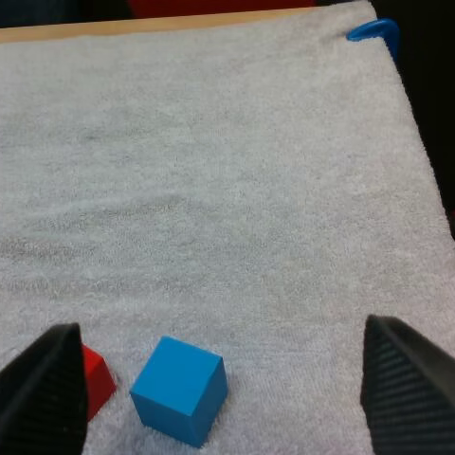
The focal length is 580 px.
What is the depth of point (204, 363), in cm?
31.9
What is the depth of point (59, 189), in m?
0.48
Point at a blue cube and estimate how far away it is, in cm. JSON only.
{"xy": [176, 391], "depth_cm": 30.9}
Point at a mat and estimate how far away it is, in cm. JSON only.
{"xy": [166, 190], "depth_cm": 47.1}
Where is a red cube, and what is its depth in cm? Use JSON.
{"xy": [100, 378], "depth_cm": 33.3}
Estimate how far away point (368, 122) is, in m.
0.50
